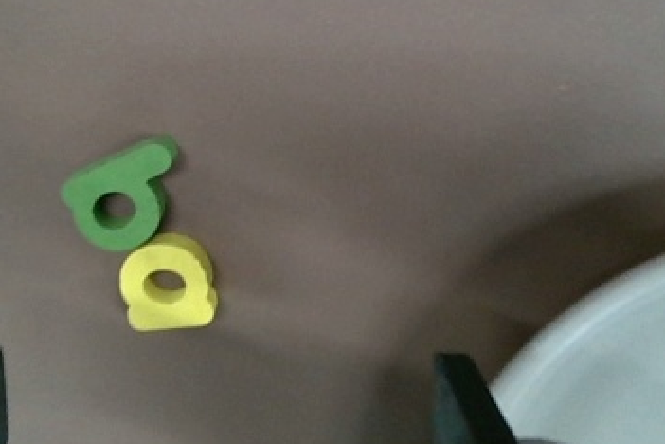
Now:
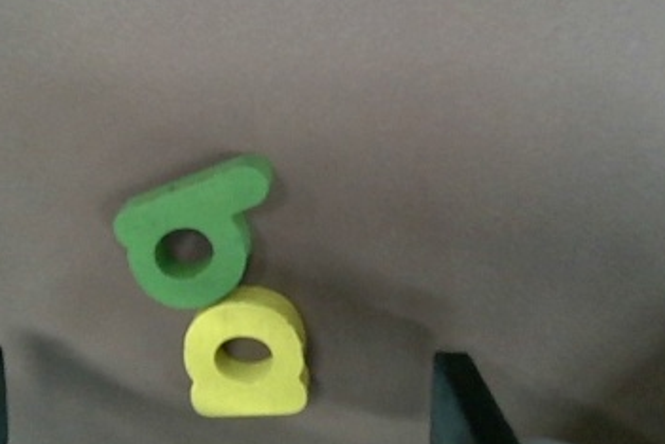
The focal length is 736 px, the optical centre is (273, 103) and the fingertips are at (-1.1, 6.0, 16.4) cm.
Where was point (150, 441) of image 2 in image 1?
[101, 352]
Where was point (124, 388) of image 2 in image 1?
[78, 312]
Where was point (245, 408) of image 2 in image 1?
[168, 323]
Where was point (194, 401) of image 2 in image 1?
[130, 319]
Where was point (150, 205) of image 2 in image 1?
[87, 176]
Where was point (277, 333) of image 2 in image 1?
[187, 266]
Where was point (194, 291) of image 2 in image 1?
[123, 238]
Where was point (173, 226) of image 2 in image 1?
[105, 191]
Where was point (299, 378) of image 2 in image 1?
[206, 298]
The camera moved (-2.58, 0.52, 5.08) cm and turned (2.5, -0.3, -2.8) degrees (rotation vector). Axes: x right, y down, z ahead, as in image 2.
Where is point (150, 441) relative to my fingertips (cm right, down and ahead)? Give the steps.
Same point in image 1: (101, 352)
Lens distortion: small
Without the rotation = (101, 352) rotated by (-2.5, 0.3, 2.8) degrees = (89, 379)
Shift in y = 379 - 441 = -62 px
Pixels from centre = 379 - 103 = 276 px
Depth = (focal length × move down - pixels from centre × move ahead) / shift = (736 × 0.52 - 276 × 5.08) / (-62) = (382.72 - 1402.08) / (-62) = -1019.36 / (-62) = 16.4 cm
Right of the camera = (x - centre x) × depth / focal length = (150 - 273) × 16.4 / 736 = -2.7 cm
Down from the camera = (y - centre y) × depth / focal length = (441 - 103) × 16.4 / 736 = 7.5 cm
Offset = (right, down, depth) - fingertips = (-2.7, 7.5, 16.4) - (-1.1, 6.0, 16.4) = (-1.6, 1.5, 0.0) cm
Between the fingers? maybe
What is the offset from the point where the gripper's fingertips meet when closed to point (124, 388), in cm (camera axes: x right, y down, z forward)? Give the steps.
Same point in image 1: (78, 312)
Lens distortion: small
Without the rotation = (78, 312) rotated by (-2.5, 0.3, 2.8) degrees = (69, 337)
Shift in x = 69 - 124 = -55 px
Pixels from centre = 69 - 273 = -204 px
Depth = (focal length × move right - pixels from centre × move ahead) / shift = (736 × (-2.58) - (-204) × 5.08) / (-55) = (-1898.88 - (-1036.32)) / (-55) = -862.56 / (-55) = 15.7 cm
Right of the camera = (x - centre x) × depth / focal length = (124 - 273) × 15.7 / 736 = -3.2 cm
Down from the camera = (y - centre y) × depth / focal length = (388 - 103) × 15.7 / 736 = 6.1 cm
Offset = (right, down, depth) - fingertips = (-3.2, 6.1, 15.7) - (-1.1, 6.0, 16.4) = (-2.1, 0.1, -0.7) cm
Between the fingers? maybe
